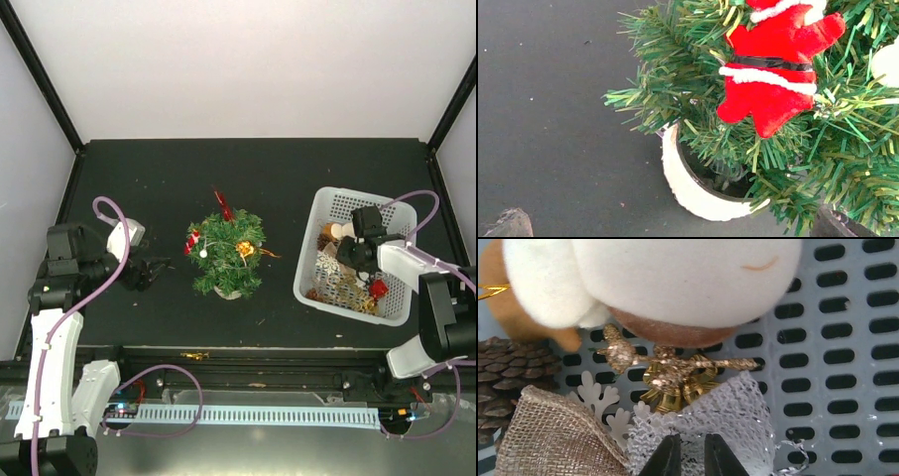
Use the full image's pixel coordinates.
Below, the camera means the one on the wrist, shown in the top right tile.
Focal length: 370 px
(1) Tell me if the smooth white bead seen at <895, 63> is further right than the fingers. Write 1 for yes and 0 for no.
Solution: 1
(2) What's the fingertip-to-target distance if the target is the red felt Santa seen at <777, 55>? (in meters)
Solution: 0.068m
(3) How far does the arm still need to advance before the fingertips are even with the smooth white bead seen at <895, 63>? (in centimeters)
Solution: 4.7cm
